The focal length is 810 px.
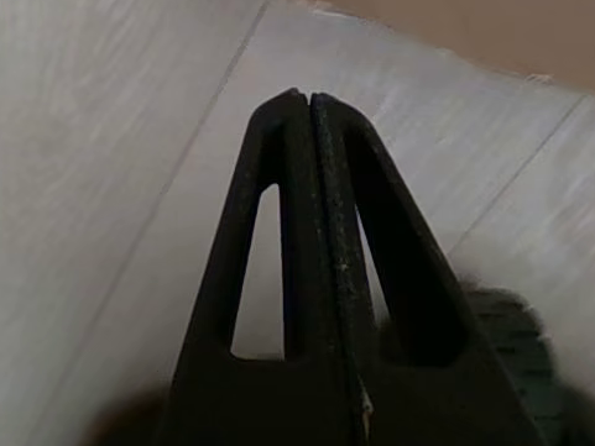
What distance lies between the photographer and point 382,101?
447 mm

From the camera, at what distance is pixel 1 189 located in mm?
459

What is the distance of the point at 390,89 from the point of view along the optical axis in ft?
1.448

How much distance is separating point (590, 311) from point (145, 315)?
0.316 m

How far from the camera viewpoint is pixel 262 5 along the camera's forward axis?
0.396 metres

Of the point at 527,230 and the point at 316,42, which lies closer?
the point at 316,42

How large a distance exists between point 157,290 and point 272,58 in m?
0.192

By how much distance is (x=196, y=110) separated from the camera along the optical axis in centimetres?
43.5

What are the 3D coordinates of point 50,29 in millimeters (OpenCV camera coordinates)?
(-125, -98, 390)

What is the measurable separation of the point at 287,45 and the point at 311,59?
1.6 centimetres

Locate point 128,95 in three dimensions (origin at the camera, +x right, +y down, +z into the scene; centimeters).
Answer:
(-9.2, -6.9, 42.3)

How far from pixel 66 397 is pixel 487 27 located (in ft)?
1.404

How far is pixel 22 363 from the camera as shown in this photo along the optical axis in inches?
22.34

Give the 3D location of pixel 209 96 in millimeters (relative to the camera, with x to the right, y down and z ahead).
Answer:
(-49, -69, 431)

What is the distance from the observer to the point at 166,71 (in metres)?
0.416

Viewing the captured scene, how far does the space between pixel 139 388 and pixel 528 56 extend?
401 millimetres

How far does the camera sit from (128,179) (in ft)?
1.527

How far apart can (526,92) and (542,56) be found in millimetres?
138

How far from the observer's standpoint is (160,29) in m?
0.398

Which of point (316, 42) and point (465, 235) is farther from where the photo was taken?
point (465, 235)
